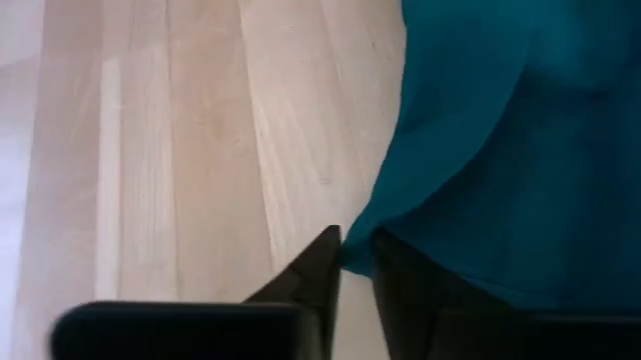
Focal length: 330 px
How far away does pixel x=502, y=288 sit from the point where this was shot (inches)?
approximately 4.8 inches
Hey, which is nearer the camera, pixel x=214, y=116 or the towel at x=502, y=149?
the towel at x=502, y=149
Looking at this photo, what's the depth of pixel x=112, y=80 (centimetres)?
approximately 19.7 centimetres
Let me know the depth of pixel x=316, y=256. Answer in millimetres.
approximately 80 millimetres
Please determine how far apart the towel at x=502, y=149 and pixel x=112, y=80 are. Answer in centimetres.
approximately 21.9 centimetres
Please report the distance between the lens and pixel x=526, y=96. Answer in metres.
approximately 0.137 metres
